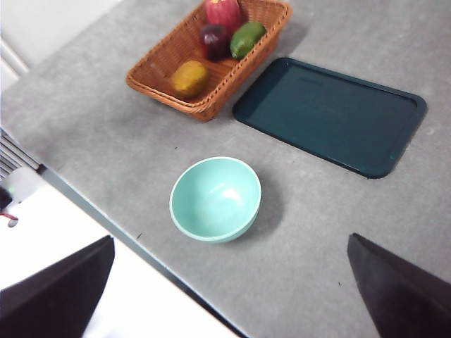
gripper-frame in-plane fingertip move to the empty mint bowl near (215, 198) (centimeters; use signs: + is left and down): 2.3, 13.2
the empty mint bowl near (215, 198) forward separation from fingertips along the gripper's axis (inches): 11.8
